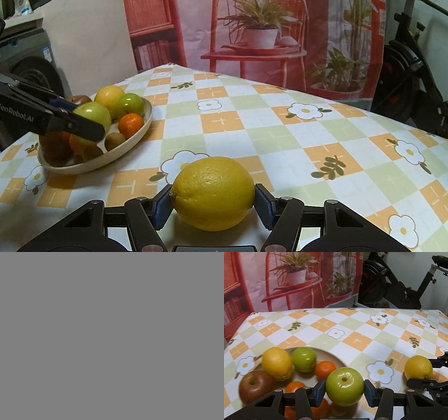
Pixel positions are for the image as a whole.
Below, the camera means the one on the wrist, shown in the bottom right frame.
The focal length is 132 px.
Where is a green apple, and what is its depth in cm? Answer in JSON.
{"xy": [344, 386], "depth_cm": 13.4}
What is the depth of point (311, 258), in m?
0.662
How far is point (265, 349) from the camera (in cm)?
28.0
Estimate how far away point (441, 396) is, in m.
0.137
